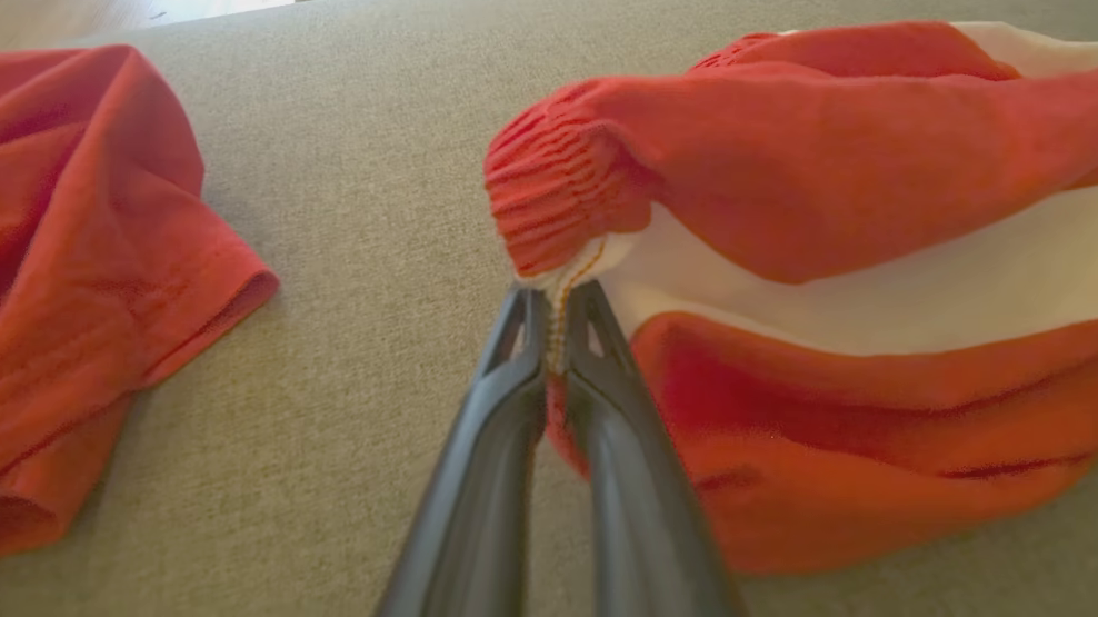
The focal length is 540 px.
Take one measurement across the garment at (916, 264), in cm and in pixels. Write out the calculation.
Actual span ≈ 13.3 cm
Edge pixels: (852, 28), (987, 520)
Apparent span = √((987 − 852)² + (520 − 28)²) = 510 px
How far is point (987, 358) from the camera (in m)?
0.121
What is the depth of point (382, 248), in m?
0.171
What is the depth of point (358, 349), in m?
0.148
